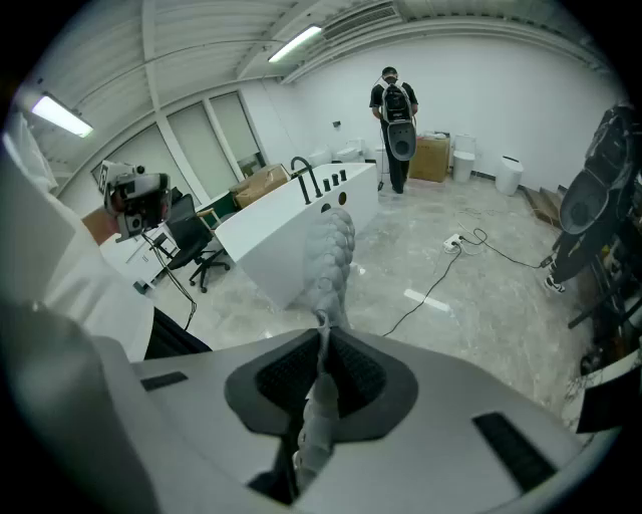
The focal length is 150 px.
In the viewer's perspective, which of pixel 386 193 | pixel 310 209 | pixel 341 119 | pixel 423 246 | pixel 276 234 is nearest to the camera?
pixel 276 234

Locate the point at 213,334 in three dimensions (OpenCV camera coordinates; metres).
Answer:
(-1.014, 0.723, 1.103)

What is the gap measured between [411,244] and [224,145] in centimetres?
391.3

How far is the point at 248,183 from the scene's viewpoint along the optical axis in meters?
2.495

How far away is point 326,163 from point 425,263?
3.619 metres

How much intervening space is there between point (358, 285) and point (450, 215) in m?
1.340

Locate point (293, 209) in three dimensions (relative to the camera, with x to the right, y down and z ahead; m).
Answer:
(-0.214, -0.318, 1.006)

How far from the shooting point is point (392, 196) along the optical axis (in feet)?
6.181

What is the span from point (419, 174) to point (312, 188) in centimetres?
183.9

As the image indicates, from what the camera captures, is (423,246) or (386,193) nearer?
(423,246)

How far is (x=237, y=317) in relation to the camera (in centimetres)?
118.1

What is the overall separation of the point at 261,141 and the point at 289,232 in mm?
3568

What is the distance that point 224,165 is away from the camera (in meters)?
2.744

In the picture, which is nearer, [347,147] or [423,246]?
[423,246]

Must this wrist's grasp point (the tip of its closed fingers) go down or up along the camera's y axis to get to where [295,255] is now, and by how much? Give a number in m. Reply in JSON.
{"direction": "up", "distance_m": 0.053}

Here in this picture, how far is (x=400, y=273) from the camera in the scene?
3.534ft

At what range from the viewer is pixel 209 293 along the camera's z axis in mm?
1484

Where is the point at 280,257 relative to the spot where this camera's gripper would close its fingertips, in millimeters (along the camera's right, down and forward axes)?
(-269, -40, 816)

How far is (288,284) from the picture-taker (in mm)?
1058

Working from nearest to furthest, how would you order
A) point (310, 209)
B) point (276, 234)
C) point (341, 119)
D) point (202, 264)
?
1. point (276, 234)
2. point (310, 209)
3. point (202, 264)
4. point (341, 119)

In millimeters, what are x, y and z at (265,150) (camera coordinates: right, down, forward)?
(-1454, -2588, 3143)

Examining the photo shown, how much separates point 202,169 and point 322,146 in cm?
305.5

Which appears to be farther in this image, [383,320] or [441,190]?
[441,190]

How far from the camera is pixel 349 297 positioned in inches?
41.82

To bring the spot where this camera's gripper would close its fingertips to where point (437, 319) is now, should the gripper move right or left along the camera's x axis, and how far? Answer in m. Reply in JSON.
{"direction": "right", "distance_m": 0.714}

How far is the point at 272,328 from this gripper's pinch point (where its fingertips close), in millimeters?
1128

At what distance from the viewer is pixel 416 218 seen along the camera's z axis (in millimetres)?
1459
